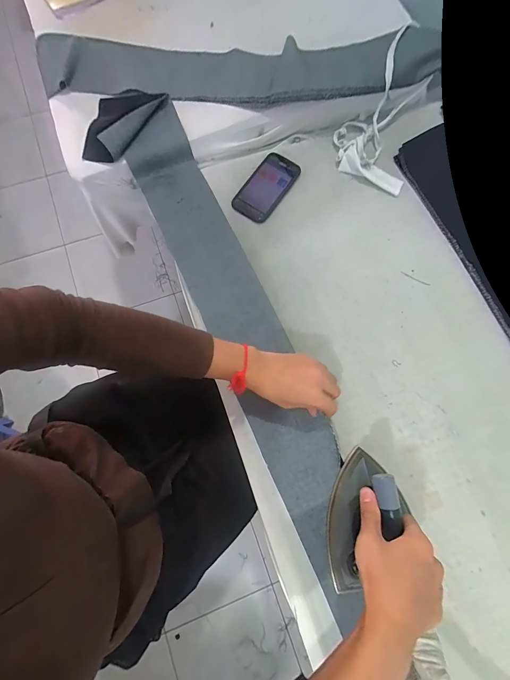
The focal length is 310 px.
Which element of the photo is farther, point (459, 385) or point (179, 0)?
point (179, 0)

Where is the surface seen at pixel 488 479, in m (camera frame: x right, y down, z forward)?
(0.380, 0.228, 0.511)

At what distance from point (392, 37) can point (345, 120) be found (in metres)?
0.15

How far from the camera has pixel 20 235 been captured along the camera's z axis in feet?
5.46

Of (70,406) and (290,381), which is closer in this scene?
(290,381)

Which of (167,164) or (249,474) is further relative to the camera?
(167,164)

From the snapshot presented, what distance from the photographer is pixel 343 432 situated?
51.9cm

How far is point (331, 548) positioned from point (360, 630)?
0.494 feet

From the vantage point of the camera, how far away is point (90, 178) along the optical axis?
0.61m

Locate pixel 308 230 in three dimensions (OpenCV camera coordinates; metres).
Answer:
(0.105, -0.213, 0.609)

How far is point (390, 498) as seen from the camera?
0.41m

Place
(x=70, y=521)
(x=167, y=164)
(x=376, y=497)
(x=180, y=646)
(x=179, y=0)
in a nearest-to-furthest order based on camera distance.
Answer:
(x=70, y=521), (x=376, y=497), (x=167, y=164), (x=179, y=0), (x=180, y=646)

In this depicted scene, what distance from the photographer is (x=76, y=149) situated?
1.969 feet

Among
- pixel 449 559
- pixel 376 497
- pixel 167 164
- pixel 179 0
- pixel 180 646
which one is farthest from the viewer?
pixel 180 646

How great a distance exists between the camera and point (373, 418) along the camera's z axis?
530 millimetres

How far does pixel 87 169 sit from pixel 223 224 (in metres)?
0.28

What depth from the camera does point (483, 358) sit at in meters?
0.55

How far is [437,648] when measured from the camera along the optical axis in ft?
1.30

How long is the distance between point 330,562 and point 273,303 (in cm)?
42.5

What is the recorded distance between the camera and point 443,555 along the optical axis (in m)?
0.49

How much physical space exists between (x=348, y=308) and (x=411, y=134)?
0.41m

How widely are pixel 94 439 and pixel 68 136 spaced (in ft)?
1.92

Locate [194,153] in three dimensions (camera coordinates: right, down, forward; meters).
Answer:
(-0.121, -0.372, 0.624)
